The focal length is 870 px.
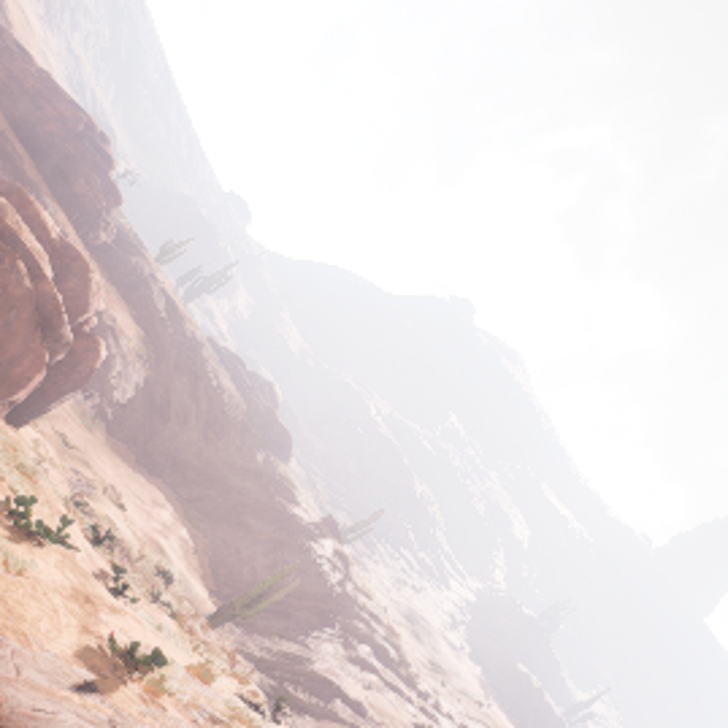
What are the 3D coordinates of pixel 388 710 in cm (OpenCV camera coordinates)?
(127, 1812, 4225)

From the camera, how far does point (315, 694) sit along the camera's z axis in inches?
1448

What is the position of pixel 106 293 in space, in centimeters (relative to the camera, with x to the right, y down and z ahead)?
(-1546, -360, 5403)

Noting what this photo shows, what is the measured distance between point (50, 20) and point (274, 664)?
6701cm

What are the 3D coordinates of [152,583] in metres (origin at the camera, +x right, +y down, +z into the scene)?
(-7.49, 7.99, 29.93)

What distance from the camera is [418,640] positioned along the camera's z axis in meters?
62.7

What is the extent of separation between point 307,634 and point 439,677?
13.2 meters

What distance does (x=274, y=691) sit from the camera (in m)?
35.6

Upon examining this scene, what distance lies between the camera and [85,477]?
36.9 metres

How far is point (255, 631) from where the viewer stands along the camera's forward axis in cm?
4463

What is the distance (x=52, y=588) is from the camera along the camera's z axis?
36.1ft

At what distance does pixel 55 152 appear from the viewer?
54243 millimetres

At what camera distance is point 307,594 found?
50797mm

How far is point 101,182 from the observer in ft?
185
